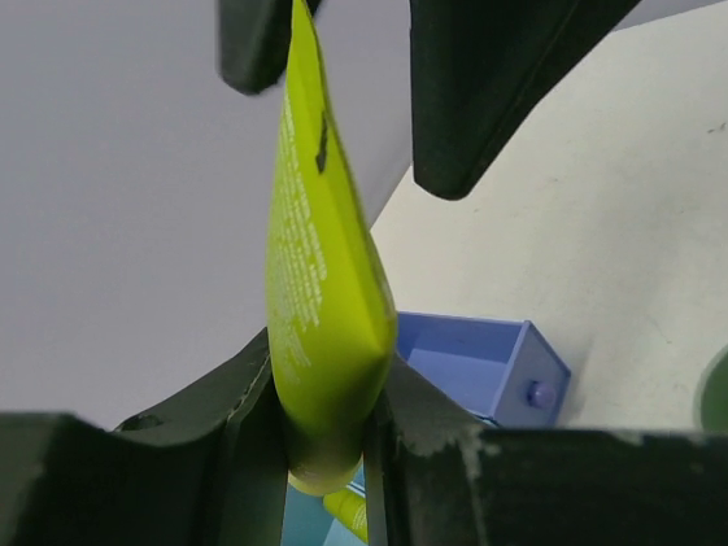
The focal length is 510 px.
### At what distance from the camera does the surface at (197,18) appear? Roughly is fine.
56 cm

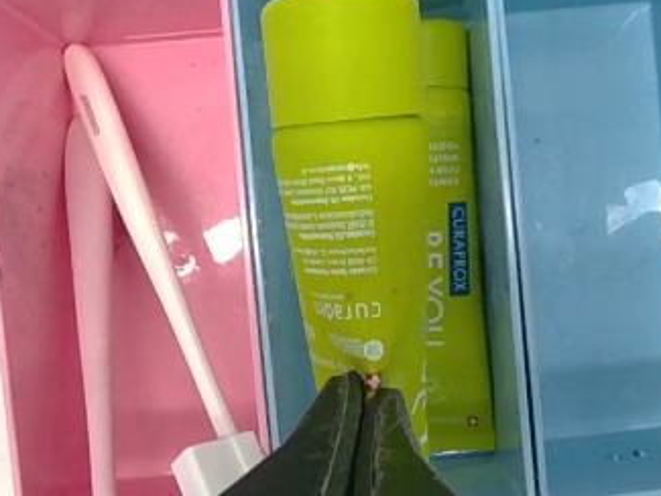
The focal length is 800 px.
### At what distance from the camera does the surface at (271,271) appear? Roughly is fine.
23 cm

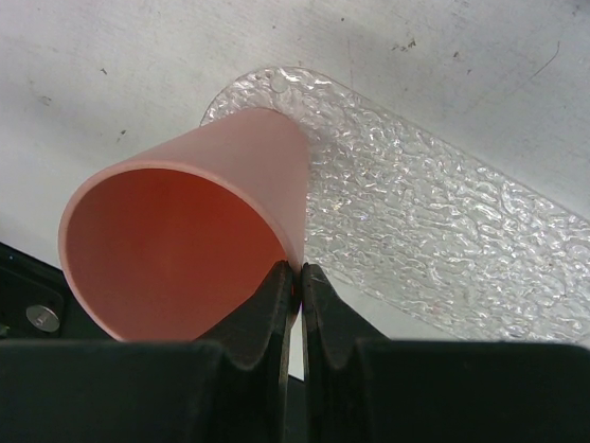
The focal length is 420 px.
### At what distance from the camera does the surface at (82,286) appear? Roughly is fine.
16 cm

